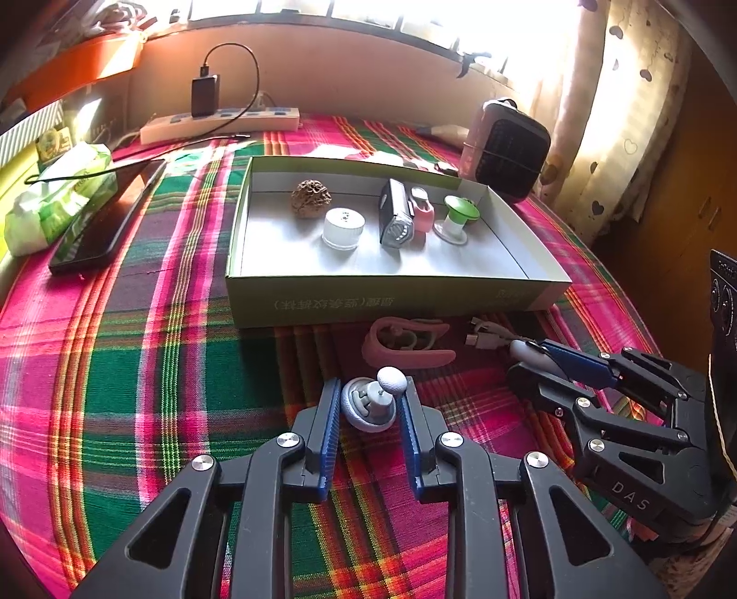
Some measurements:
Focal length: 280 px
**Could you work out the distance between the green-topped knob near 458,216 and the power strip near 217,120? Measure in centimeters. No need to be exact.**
36 centimeters

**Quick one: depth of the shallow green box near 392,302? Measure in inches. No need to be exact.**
6 inches

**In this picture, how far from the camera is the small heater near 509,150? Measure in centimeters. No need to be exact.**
28 centimeters

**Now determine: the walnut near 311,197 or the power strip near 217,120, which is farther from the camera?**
The power strip

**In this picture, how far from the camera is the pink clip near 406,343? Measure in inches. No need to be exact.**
6 inches

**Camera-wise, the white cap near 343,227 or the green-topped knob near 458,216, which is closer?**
The white cap

